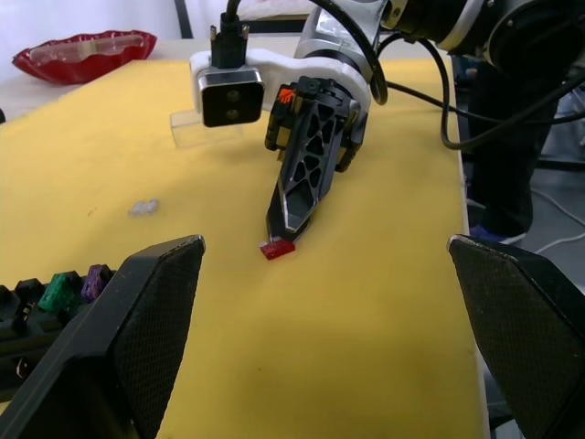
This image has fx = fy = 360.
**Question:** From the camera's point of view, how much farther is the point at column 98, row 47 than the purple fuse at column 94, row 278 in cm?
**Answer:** 52.3 cm

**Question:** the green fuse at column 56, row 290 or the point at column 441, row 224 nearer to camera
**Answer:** the green fuse at column 56, row 290

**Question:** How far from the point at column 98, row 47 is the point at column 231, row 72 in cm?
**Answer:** 59.0 cm

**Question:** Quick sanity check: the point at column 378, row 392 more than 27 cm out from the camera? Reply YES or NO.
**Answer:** NO

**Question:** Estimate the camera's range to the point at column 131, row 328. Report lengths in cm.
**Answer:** 6.0 cm

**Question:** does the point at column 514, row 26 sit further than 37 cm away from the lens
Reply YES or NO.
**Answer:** NO

